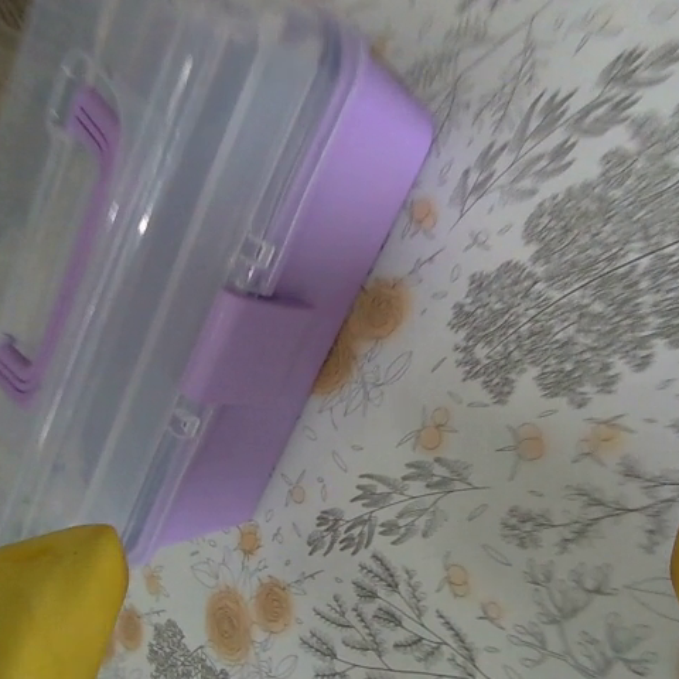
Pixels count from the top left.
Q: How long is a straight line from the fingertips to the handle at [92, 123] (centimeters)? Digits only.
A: 20.1
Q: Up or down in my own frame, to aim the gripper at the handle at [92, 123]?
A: up
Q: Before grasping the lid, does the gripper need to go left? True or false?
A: True
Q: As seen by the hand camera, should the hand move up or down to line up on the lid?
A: up
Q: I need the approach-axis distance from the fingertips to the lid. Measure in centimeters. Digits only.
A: 13.8
